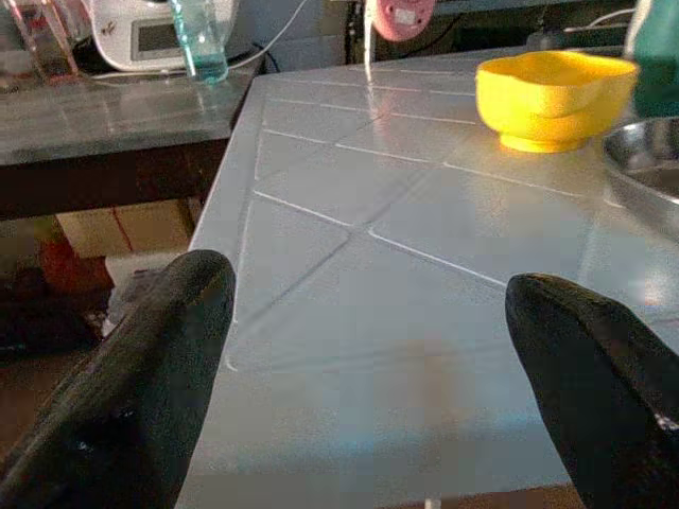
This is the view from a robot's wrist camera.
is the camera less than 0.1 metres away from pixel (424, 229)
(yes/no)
No.
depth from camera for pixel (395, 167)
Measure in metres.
0.328 metres or so.
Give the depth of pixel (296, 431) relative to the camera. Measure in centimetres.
13.7 centimetres or so.
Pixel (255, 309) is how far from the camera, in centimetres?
I'd estimate 19.3 centimetres.
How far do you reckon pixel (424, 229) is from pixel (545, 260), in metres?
Somewhere around 0.065 metres.
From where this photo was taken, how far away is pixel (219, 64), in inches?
About 27.9 inches from the camera.
